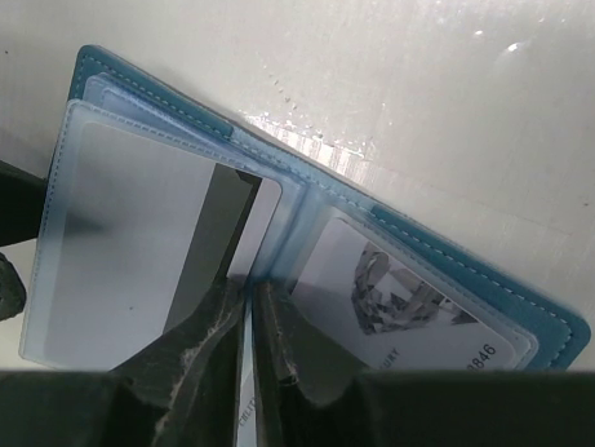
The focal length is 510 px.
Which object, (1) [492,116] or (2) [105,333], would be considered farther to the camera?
(2) [105,333]

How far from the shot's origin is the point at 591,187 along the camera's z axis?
4.47 inches

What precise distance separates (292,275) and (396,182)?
0.037 m

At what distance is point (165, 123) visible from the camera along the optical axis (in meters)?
0.139

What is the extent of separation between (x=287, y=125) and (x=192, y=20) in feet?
0.128

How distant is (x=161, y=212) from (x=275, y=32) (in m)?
0.059

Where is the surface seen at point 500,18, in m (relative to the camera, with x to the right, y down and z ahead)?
(0.043, -0.043, 0.110)

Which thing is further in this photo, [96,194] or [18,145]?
[18,145]

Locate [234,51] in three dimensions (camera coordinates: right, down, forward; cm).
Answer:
(-1.7, -4.6, 13.4)

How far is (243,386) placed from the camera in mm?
157

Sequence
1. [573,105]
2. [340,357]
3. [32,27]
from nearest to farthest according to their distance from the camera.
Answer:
1. [340,357]
2. [573,105]
3. [32,27]

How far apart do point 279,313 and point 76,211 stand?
0.082 m

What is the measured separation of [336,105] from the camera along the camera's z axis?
0.129 meters

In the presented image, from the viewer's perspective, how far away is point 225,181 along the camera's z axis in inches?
5.37

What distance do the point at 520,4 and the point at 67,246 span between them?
0.141 meters

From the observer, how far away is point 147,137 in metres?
0.141

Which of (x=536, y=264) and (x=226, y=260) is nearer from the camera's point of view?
(x=536, y=264)

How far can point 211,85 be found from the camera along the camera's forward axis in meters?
0.140

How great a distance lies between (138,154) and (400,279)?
0.080 meters

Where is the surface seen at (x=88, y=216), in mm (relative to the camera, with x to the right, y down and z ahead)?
(-65, -2, 154)

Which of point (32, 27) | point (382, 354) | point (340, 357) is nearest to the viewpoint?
point (340, 357)

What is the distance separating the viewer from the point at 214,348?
89mm

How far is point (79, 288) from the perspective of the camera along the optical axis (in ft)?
0.536
